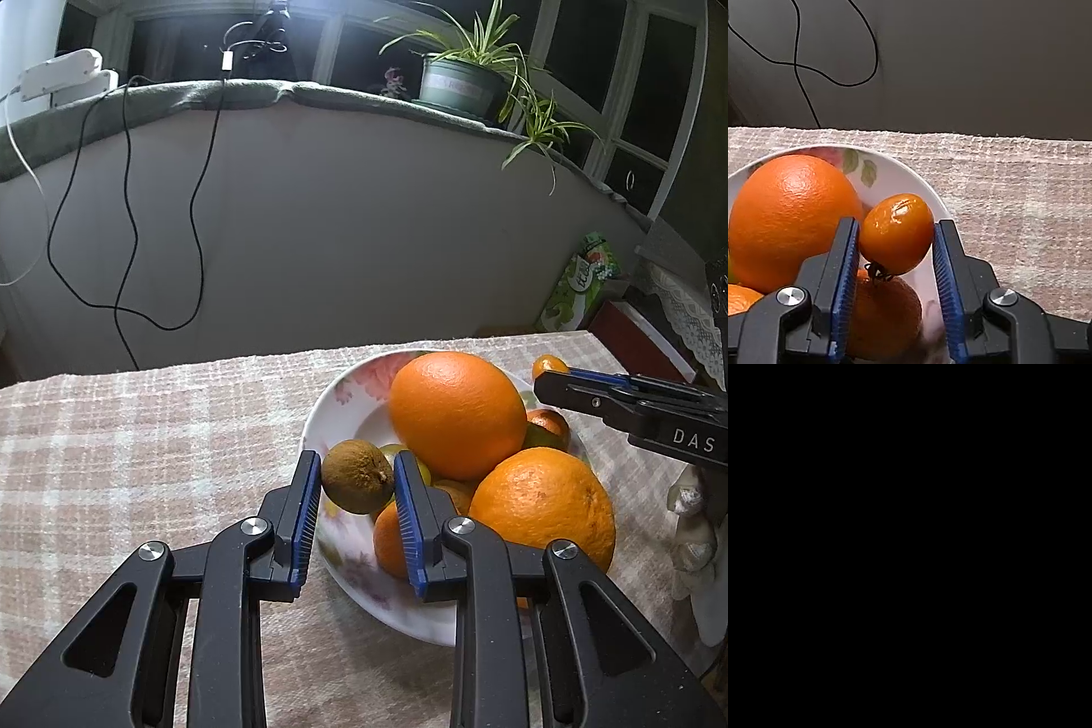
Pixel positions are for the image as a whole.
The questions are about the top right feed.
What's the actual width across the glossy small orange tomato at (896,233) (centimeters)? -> 2.7
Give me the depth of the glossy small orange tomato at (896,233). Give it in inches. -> 4.3
